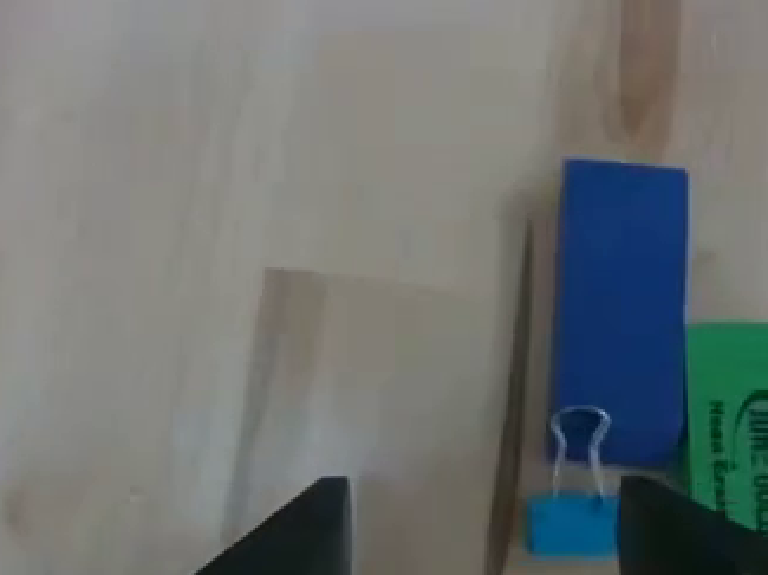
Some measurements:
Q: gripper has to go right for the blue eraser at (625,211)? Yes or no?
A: Yes.
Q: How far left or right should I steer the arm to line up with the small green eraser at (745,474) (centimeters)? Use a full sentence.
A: The lateral offset of the small green eraser at (745,474) from the gripper fingertips is 4.0cm to the right.
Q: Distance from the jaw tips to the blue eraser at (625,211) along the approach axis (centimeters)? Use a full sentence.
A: The approach depth from the fingertips to the blue eraser at (625,211) is about 3.2cm.
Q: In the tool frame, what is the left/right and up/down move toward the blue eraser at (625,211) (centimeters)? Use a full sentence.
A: The sideways and vertical offset from the gripper's axis to the blue eraser at (625,211) is 2.2cm to the right and 3.6cm up.
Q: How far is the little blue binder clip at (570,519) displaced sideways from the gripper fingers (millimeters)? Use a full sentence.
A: I need to move sideways to line up with the little blue binder clip at (570,519), and the move is 12mm to the right.
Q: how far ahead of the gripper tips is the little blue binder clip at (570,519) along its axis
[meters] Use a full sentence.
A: Along where the gripper points, the separation between its tips and the little blue binder clip at (570,519) is 0.010m.
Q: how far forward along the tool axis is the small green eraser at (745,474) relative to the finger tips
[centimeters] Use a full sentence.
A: Depth-wise, along the approach, the small green eraser at (745,474) lies in front of the fingers by 1.2cm.
